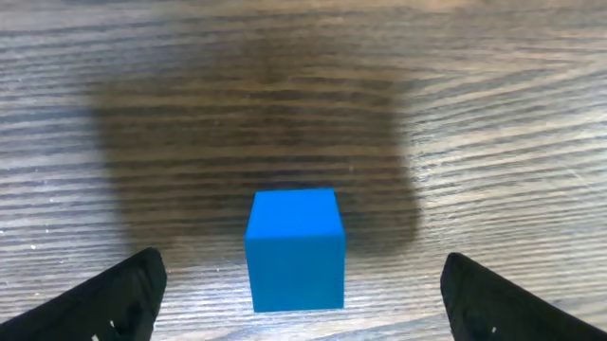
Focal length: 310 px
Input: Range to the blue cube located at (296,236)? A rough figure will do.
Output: The camera is 78 millimeters from the blue cube located at (296,236).
